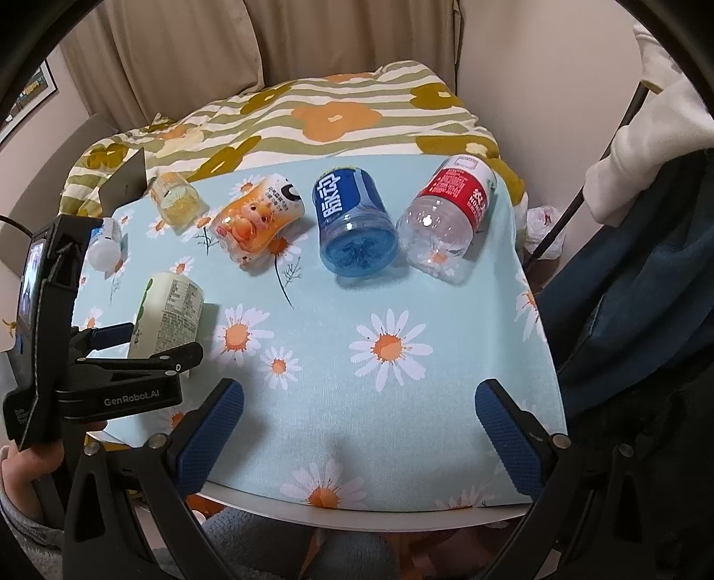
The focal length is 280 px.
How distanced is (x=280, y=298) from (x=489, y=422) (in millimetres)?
204

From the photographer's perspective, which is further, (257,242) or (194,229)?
(194,229)

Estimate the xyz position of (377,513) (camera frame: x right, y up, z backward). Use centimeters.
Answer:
(1.5, -15.1, -15.5)

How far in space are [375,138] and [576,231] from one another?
1.945 ft

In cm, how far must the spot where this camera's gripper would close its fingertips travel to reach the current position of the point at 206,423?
7.4

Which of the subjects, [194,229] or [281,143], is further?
[281,143]

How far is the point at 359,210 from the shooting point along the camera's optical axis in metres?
0.204

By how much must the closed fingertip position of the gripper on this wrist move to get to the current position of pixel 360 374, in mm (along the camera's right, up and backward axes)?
(2, -18, -80)

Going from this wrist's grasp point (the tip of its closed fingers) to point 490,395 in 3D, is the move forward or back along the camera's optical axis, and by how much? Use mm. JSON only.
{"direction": "back", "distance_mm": 31}

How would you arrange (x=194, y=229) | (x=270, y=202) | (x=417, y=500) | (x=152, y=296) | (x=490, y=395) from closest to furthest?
(x=490, y=395)
(x=417, y=500)
(x=152, y=296)
(x=270, y=202)
(x=194, y=229)

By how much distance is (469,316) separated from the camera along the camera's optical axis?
0.222 m

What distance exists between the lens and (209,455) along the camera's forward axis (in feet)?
0.251

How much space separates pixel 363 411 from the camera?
0.195m

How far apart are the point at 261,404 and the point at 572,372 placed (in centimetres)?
28.4

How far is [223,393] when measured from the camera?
0.096 meters

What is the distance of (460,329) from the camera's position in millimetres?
218

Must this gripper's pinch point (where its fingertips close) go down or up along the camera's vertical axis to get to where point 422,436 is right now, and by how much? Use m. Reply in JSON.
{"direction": "down", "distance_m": 0.061}

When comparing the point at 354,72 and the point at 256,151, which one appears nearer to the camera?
the point at 256,151

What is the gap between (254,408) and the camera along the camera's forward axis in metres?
0.202

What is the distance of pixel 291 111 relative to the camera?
736 millimetres

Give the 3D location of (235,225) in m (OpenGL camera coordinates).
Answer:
(-0.111, 0.071, -0.224)

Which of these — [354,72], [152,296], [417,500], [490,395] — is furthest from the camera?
[354,72]

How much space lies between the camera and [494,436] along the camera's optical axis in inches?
3.52

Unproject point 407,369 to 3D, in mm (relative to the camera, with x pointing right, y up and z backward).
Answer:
(39, -50, -207)

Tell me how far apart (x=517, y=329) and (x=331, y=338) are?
0.147m

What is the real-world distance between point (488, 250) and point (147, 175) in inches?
47.59

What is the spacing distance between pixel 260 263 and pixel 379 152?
0.368 metres
